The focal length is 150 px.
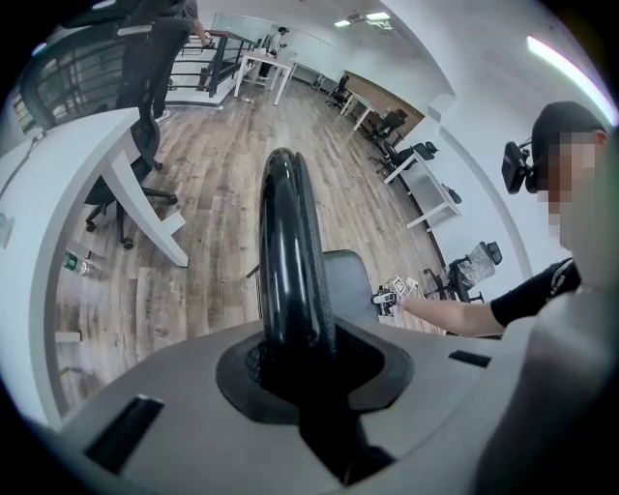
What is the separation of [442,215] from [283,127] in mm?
3056

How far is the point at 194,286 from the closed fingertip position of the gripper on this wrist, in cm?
83.5

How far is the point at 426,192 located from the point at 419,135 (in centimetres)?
131.5

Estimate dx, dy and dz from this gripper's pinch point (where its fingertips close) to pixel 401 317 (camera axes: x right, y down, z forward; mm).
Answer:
(871, 647, 1059)

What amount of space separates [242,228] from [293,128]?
5.914ft

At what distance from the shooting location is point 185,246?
0.694 m

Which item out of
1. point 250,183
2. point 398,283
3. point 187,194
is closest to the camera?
point 398,283

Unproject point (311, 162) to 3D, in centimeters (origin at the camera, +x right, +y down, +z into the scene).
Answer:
(3.0, -93.2, 154.7)

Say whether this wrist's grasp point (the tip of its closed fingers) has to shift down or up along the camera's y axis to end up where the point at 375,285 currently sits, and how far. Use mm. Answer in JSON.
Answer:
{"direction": "down", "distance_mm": 314}

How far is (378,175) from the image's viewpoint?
2.345 meters

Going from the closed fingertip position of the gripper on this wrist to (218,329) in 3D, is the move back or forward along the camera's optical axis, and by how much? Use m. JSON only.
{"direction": "forward", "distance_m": 0.509}

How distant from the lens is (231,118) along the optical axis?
131.4cm

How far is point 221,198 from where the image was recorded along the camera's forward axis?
90.6 centimetres

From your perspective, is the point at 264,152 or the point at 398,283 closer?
the point at 398,283

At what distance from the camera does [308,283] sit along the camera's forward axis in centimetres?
7.1

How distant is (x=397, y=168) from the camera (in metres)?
2.055

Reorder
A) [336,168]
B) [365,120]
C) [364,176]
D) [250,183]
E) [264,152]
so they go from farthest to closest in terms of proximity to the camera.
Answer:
1. [365,120]
2. [364,176]
3. [336,168]
4. [264,152]
5. [250,183]

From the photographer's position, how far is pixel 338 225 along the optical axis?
1.293 meters

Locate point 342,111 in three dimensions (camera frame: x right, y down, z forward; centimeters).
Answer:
(104.3, -413.5, 356.2)

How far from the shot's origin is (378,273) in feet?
4.223

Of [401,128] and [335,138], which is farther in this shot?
[401,128]

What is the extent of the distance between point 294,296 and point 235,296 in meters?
0.810

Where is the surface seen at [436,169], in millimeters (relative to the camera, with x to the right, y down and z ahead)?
(2508, -1472, 2149)

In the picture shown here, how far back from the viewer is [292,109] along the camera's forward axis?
2.123m

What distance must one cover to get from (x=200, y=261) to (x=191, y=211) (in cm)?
35.1

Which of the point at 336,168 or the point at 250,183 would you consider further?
the point at 336,168

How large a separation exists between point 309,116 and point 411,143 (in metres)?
2.287
